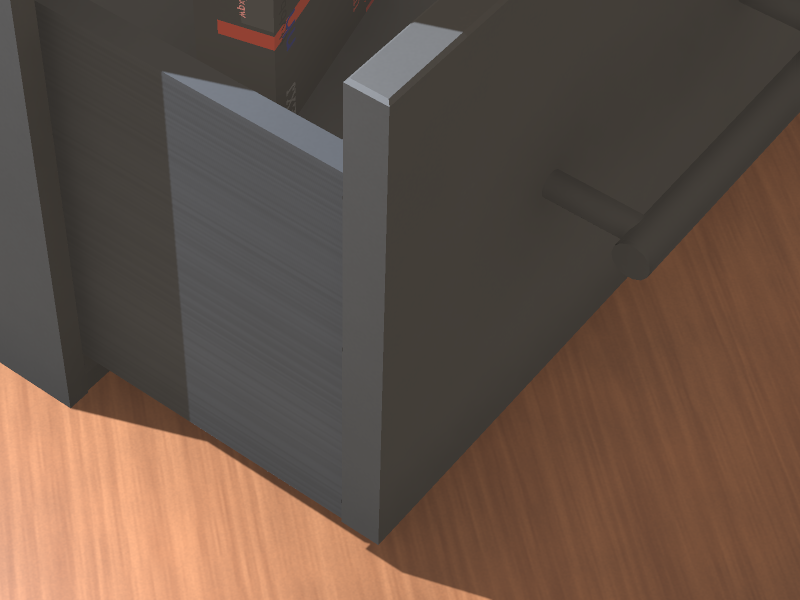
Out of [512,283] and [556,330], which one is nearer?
[512,283]

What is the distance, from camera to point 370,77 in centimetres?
44.6

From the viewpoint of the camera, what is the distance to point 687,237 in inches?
25.41

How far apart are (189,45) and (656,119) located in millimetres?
173

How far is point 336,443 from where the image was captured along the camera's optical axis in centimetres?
54.4

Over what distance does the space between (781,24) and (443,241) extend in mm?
177

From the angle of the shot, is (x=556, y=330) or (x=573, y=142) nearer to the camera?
(x=573, y=142)

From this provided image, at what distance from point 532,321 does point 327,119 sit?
0.12m

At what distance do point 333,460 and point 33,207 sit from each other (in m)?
0.10

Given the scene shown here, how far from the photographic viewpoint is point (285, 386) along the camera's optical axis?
1.780ft

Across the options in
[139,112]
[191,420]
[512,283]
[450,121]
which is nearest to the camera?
[450,121]

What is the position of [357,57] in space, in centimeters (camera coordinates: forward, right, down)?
(68.0, -1.3, -7.6)

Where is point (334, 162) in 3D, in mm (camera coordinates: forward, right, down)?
(472, -14, -30)

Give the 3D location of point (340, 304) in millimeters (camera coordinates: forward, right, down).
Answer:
(503, -14, 1)

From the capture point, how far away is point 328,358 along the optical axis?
1.710 feet

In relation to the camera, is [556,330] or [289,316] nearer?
[289,316]

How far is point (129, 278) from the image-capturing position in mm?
558

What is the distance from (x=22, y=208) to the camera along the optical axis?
0.54m

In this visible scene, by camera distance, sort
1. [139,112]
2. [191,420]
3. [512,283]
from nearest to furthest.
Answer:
[139,112] → [512,283] → [191,420]

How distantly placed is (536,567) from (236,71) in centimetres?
17.5

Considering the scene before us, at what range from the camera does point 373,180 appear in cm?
46.1

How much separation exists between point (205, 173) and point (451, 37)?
79 mm

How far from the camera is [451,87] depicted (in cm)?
46.2
